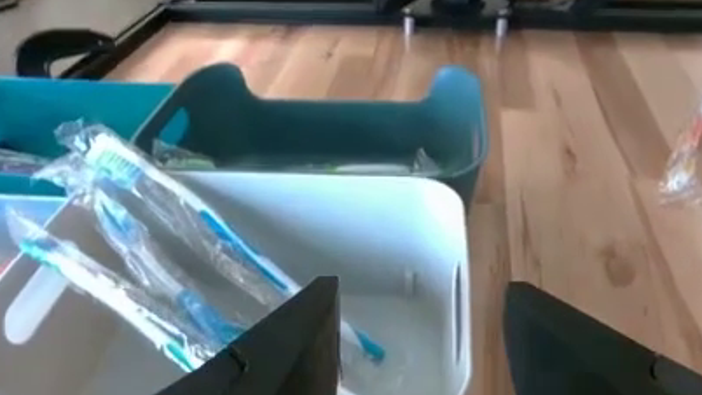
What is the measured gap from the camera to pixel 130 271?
27.2 centimetres

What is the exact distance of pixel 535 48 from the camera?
62.3 centimetres

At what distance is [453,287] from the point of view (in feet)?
0.923

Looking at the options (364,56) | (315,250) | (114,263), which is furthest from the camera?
(364,56)

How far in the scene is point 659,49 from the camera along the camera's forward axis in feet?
1.978

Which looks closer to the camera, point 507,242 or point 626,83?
point 507,242

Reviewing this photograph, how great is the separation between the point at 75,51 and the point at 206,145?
284 millimetres

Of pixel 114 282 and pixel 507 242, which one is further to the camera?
pixel 507 242

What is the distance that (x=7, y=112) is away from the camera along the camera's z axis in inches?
18.21

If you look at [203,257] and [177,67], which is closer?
[203,257]

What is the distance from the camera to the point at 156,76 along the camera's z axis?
609mm

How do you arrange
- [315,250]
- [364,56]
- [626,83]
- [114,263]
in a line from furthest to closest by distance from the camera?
[364,56]
[626,83]
[315,250]
[114,263]

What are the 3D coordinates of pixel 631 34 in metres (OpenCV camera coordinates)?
(0.324, -0.188, 0.644)

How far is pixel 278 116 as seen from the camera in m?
0.428

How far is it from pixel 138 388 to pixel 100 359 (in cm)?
3.2

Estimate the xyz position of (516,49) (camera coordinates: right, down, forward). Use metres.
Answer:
(0.182, -0.162, 0.622)

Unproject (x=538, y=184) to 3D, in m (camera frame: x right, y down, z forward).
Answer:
(0.139, -0.010, 0.413)

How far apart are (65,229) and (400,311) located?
17.2 cm

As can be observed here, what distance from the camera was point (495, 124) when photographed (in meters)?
0.490

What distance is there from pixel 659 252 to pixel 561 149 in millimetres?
130

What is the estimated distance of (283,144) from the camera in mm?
436

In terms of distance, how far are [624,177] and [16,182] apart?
1.338 feet

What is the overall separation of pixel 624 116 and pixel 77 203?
435mm
